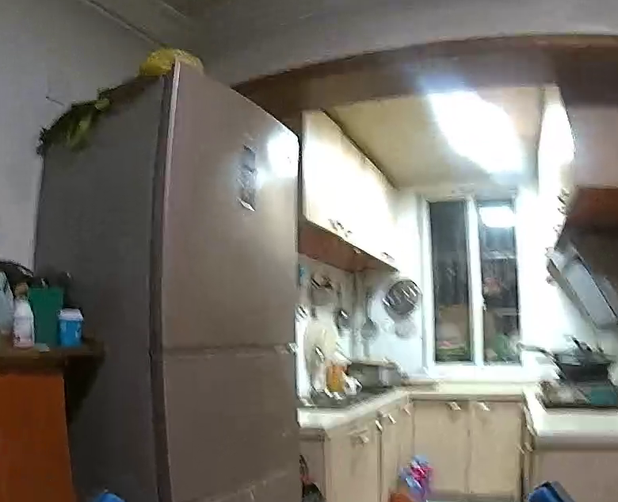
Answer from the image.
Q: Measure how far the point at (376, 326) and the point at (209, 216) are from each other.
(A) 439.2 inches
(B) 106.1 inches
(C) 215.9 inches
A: (B) 106.1 inches
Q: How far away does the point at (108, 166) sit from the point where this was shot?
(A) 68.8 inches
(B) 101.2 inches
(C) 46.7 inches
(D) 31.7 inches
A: (C) 46.7 inches
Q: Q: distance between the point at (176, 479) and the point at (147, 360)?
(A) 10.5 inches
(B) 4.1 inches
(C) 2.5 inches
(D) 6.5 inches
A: (A) 10.5 inches
